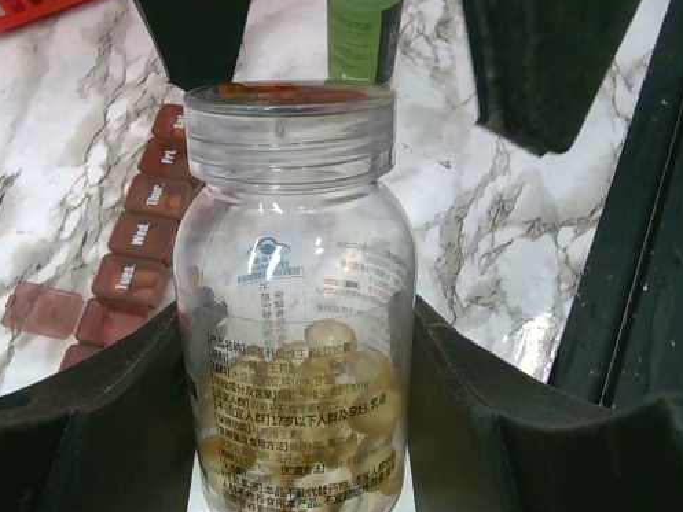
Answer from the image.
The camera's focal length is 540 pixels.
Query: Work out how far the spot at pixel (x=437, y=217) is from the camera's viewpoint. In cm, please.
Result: 36.1
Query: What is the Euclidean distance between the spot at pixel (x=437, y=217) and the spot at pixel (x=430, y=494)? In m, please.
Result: 0.271
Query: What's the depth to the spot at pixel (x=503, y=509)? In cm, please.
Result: 6.3
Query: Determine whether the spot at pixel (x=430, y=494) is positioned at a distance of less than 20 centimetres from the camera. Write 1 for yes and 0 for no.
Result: 1
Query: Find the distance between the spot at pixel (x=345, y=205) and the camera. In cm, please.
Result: 9.3
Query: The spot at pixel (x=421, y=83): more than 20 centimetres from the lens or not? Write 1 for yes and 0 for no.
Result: 1
